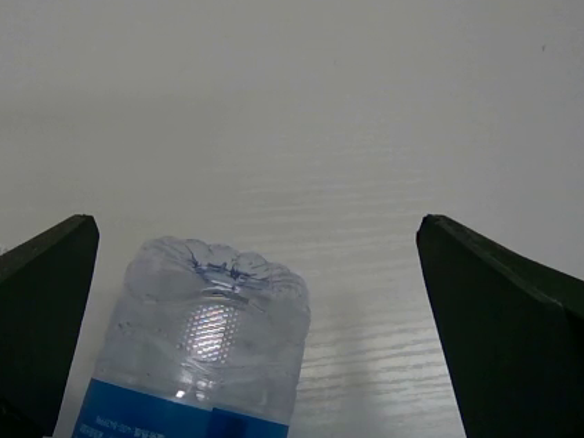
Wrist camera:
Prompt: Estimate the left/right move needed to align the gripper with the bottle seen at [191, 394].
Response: 1.8 cm to the left

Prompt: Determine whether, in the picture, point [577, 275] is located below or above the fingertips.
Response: Below

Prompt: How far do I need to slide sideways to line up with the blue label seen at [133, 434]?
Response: 3.2 cm to the left

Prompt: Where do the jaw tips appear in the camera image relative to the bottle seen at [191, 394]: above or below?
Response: Above

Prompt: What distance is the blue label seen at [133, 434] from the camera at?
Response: About 13.7 cm

